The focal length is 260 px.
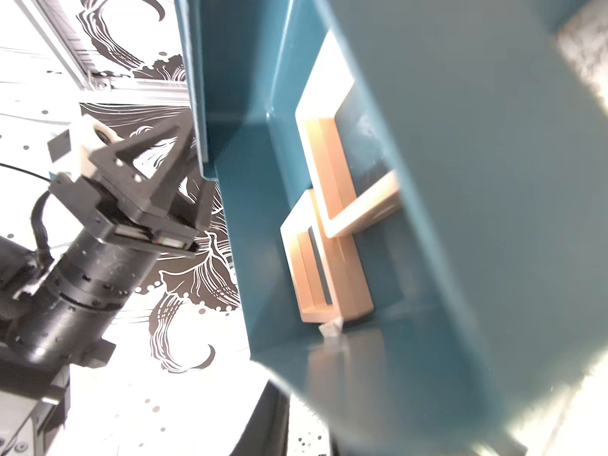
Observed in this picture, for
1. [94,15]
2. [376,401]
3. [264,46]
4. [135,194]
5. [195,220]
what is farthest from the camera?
[94,15]

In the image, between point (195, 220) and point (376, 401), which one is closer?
point (376, 401)

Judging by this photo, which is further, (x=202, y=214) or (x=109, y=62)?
(x=109, y=62)

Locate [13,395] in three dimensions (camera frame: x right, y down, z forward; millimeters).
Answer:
(-211, 113, 189)

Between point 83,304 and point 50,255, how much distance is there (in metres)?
0.05

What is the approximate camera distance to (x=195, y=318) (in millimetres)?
618

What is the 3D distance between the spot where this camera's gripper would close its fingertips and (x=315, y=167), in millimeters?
91

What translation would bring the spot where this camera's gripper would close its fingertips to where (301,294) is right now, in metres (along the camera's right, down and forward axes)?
(-0.004, -0.006, 0.088)

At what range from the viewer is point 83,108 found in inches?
22.14

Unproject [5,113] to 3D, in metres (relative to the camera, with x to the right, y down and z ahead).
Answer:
(-0.593, -0.212, 0.516)

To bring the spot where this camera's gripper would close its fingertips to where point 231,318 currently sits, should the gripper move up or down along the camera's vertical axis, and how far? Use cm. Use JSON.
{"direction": "down", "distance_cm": 16.2}

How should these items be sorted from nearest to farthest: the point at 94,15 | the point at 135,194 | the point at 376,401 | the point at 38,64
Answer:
the point at 376,401, the point at 135,194, the point at 94,15, the point at 38,64

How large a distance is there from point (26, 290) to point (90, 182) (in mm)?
109

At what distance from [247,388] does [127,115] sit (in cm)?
67.8

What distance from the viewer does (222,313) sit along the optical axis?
0.64 meters

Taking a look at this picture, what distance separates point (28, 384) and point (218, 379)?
19.48 inches

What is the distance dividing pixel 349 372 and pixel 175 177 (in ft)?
0.57

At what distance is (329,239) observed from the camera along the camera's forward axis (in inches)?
5.78

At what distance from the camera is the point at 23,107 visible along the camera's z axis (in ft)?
1.73

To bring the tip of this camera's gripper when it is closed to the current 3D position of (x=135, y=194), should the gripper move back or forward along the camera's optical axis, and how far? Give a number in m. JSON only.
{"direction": "forward", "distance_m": 0.083}

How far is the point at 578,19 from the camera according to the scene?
0.16 metres

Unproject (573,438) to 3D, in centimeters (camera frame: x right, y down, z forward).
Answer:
(20.3, 14.8, 18.8)

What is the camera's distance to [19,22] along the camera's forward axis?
406 millimetres

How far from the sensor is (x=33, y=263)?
7.95 inches

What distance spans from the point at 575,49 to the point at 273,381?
0.25 m

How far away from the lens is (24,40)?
439 mm

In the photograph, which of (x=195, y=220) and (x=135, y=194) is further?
(x=195, y=220)
